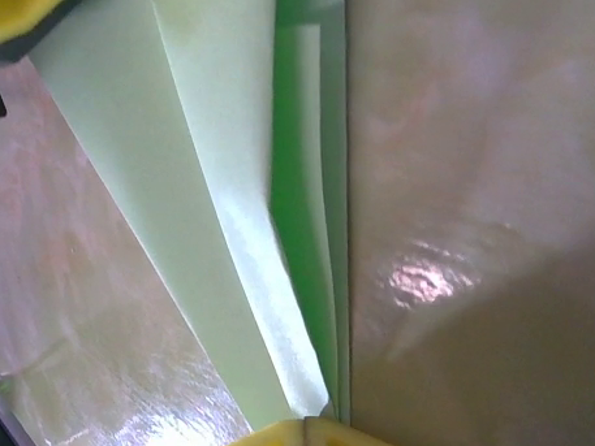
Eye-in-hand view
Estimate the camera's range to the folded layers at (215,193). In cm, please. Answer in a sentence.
The camera is separated from the folded layers at (215,193) by 9.4 cm.
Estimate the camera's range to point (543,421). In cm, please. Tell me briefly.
The camera is separated from point (543,421) by 6.1 cm.
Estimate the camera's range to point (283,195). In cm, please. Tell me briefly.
The camera is separated from point (283,195) by 8.2 cm.
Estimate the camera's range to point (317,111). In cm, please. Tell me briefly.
The camera is separated from point (317,111) by 7.3 cm.
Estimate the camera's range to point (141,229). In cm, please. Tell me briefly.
The camera is separated from point (141,229) by 12.2 cm.
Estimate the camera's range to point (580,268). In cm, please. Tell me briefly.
The camera is separated from point (580,268) by 5.4 cm.
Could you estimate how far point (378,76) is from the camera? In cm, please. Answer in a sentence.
The distance between the camera and point (378,76) comes out to 6.6 cm.
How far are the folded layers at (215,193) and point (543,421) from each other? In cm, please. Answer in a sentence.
Point (543,421) lies at a distance from the folded layers at (215,193) of about 6.4 cm.
